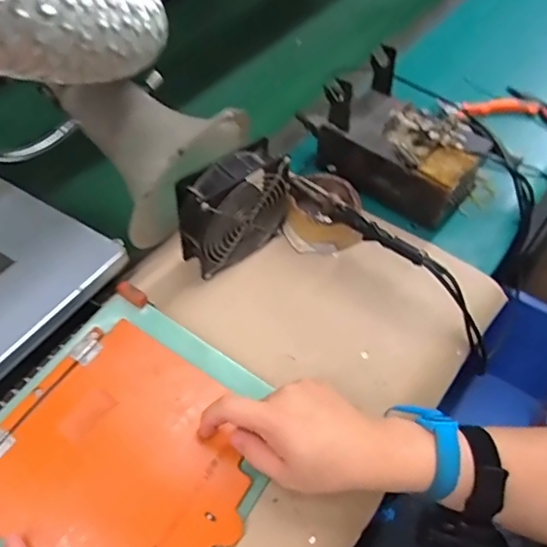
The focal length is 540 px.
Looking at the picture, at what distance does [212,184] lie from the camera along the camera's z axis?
0.532 meters

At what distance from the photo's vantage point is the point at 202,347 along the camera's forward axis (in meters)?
0.509

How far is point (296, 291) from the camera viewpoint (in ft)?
1.928

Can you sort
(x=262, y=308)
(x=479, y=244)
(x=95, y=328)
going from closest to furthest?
(x=95, y=328), (x=262, y=308), (x=479, y=244)

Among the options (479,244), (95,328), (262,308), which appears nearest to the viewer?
(95,328)

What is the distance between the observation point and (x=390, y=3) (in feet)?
4.249

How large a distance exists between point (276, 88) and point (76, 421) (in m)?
1.065

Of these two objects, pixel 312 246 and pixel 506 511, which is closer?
pixel 506 511

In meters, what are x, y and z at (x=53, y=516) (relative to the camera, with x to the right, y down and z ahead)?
(-0.170, 0.187, 0.398)

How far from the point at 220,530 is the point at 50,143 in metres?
0.432

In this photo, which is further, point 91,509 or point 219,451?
point 219,451

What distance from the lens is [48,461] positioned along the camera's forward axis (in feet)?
1.372

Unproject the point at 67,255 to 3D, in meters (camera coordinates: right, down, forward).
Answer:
(-0.206, -0.017, 0.534)

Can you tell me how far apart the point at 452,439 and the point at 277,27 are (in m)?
1.256

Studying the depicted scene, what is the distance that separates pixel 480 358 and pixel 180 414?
1.075 metres

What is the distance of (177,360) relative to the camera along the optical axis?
49.2 cm

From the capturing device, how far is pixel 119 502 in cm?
41.5

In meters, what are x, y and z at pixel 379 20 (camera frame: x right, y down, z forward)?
(0.246, -0.590, 1.315)

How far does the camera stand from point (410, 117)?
670mm

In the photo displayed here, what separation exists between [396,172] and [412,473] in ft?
1.174

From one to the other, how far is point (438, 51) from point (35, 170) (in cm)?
97.2

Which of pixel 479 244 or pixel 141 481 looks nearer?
pixel 141 481

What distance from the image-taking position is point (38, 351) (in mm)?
495
